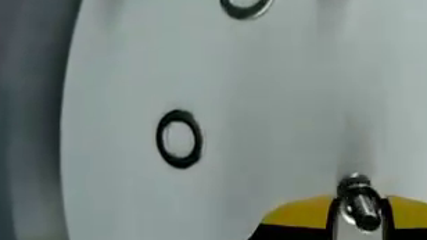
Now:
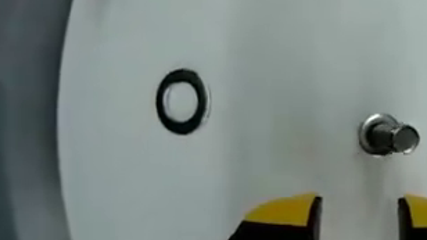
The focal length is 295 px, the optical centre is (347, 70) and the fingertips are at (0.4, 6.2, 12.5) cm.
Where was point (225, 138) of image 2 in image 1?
[219, 176]
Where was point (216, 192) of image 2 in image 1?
[209, 218]
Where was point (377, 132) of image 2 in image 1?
[352, 188]
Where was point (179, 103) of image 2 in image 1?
[177, 141]
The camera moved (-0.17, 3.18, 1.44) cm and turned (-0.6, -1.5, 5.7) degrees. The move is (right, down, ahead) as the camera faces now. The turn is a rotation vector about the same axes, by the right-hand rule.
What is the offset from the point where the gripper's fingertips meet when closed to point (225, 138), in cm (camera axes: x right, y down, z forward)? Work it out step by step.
In image 1: (219, 176)
Lens distortion: too large to triangulate
Depth: about 13.9 cm
Right of the camera: about -6.2 cm
Down from the camera: about 3.4 cm
Offset = (right, down, depth) - fingertips = (-6.2, 3.4, 13.9) - (0.4, 6.2, 12.5) = (-6.6, -2.8, 1.4) cm
If I closed now, would that point be between the fingertips? no
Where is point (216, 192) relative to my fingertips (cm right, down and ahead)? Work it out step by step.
In image 1: (209, 218)
Lens distortion: too large to triangulate
Depth: about 13.3 cm
Right of the camera: about -6.7 cm
Down from the camera: about 6.3 cm
Offset = (right, down, depth) - fingertips = (-6.7, 6.3, 13.3) - (0.4, 6.2, 12.5) = (-7.1, 0.1, 0.8) cm
If I closed now, would that point be between the fingertips? no
